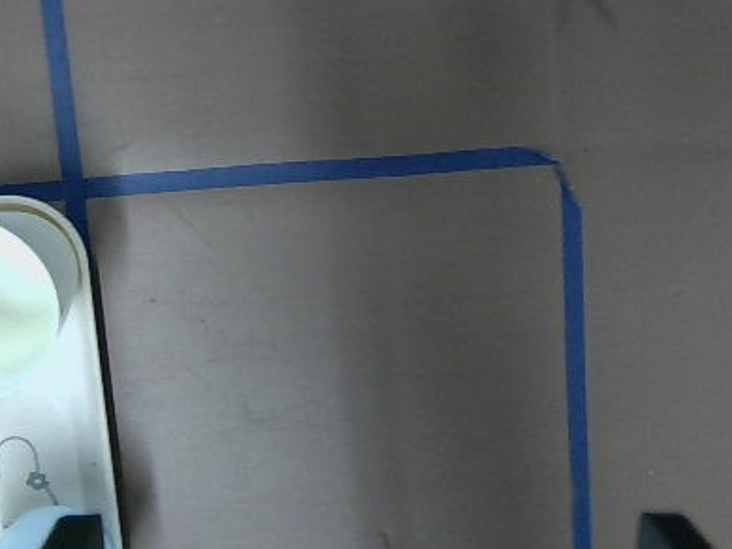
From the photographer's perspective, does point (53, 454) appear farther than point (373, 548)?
No

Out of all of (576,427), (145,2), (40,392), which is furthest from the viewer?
(576,427)

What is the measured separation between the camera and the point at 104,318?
42.4cm

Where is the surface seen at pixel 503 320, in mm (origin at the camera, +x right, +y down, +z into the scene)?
(68, 23, 443)

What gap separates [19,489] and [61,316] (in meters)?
0.124

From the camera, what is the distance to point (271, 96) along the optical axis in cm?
40.8

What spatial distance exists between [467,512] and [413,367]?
0.083 meters

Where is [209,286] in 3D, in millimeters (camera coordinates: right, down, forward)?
(-77, 6, 425)

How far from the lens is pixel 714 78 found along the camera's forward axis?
42.7 cm

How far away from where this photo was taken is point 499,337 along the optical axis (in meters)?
0.445

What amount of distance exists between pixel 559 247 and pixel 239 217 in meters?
0.158

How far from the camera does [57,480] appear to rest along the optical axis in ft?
1.435

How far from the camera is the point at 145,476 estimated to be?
443 mm

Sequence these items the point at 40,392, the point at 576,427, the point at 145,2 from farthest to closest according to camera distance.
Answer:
the point at 576,427 → the point at 40,392 → the point at 145,2

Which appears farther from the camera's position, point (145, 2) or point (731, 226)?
point (731, 226)

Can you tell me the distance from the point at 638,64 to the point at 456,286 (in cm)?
13.8

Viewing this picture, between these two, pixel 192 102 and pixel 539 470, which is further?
pixel 539 470

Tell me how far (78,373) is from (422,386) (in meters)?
0.171

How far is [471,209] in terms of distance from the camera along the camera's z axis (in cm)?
42.9

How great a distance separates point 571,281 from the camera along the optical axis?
0.442 metres

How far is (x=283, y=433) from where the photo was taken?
445 mm

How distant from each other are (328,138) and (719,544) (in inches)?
11.71

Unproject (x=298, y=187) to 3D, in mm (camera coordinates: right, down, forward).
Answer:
(-33, -42, 419)
